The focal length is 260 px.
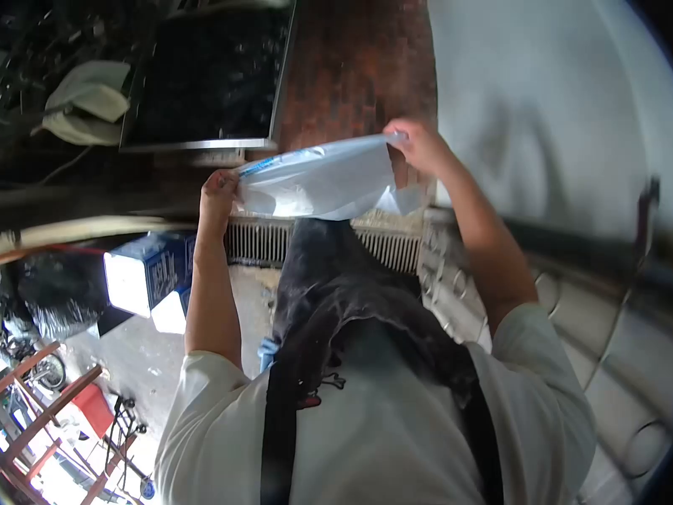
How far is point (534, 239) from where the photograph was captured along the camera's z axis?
1.462 feet

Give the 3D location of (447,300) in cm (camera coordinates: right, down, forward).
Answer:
(44.0, 18.6, 94.9)

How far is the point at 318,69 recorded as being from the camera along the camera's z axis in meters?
1.098

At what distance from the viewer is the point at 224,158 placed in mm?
802

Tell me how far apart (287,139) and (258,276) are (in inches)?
30.51

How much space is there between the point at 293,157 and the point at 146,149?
66.0 cm

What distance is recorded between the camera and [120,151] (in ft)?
2.142

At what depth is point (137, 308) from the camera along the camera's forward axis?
0.802 metres

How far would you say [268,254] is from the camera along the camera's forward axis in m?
1.431

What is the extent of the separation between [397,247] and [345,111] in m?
0.818

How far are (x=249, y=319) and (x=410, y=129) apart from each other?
57.13 inches

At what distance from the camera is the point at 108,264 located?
73.7 cm

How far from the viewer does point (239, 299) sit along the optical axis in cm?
149.1

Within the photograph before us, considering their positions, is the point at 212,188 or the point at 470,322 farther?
the point at 470,322

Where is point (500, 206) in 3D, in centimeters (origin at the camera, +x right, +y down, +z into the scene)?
(47.8, -13.4, 63.3)

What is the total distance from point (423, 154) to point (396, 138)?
6.3 cm

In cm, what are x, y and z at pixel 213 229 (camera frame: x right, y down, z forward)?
(-21.3, -4.0, 41.6)

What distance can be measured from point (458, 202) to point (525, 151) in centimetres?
43.2

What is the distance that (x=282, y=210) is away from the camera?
0.576 meters
